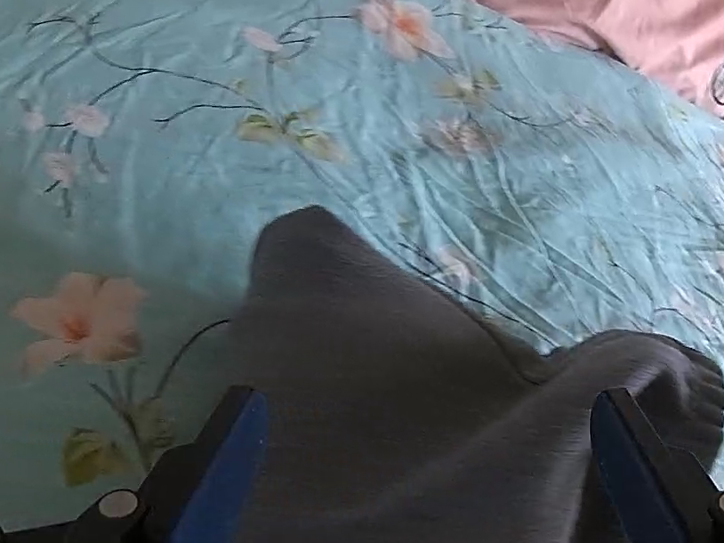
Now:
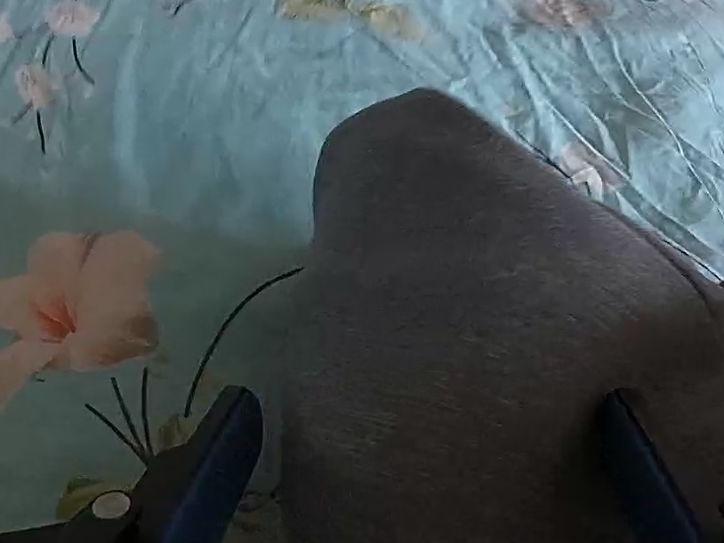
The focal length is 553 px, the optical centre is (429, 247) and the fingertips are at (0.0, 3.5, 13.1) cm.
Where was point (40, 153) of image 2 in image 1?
[66, 218]
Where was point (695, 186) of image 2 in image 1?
[552, 281]
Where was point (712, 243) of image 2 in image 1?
[559, 324]
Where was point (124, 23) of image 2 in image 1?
[126, 130]
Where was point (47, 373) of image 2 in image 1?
[66, 361]
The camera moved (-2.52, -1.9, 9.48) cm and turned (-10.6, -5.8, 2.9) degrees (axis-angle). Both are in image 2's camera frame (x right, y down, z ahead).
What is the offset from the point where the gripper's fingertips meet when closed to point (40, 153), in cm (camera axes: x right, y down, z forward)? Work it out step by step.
In image 1: (66, 218)
Lens distortion: noticeable, but triangulation still works here
Without the rotation = (66, 218) rotated by (10.6, 5.8, -2.9) degrees = (131, 135)
Parallax in x = 131 - 40 = 91 px
Pixels from centre = 131 - 429 = -298 px
Depth = (focal length * move right - pixels from centre * move ahead) / parallax = (553 * (-2.52) - (-298) * 9.48) / 91 = (-1393.56 - (-2825.04)) / 91 = 1431.48 / 91 = 15.7 cm
Right of the camera ~ -13.7 cm
Down from the camera ~ -3.3 cm
From the fingertips = (right, down, depth) - fingertips = (-13.7, -3.3, 15.7) - (0.0, 3.5, 13.1) = (-13.7, -6.8, 2.6) cm
If I closed now, would that point be between the fingertips? no
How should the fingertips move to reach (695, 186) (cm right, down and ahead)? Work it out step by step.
In image 1: (552, 281)
Lens distortion: too large to triangulate
Depth ~ 29.6 cm
Right of the camera ~ 15.7 cm
Down from the camera ~ -3.6 cm
From the fingertips = (right, down, depth) - fingertips = (15.7, -3.6, 29.6) - (0.0, 3.5, 13.1) = (15.7, -7.1, 16.5) cm
If I closed now, would that point be between the fingertips? no
